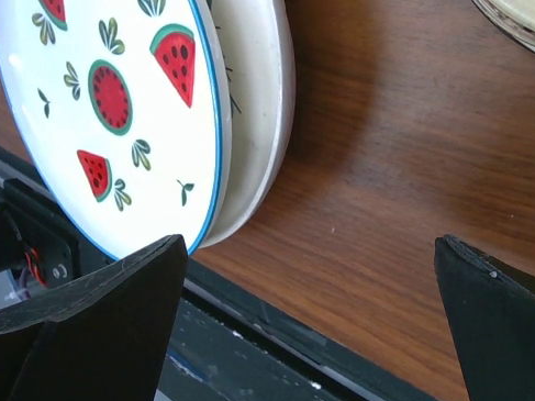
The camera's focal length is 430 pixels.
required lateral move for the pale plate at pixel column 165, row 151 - left
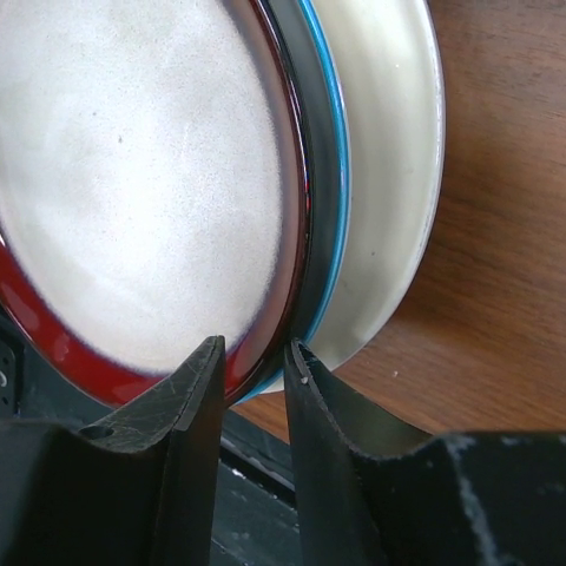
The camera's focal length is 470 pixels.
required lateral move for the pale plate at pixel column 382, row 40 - right
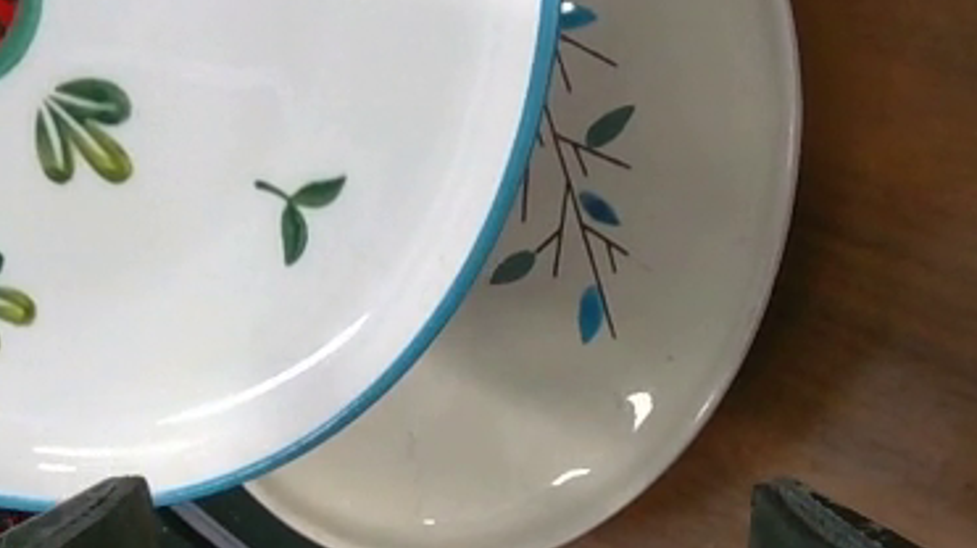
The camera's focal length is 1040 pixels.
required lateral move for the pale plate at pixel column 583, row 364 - right
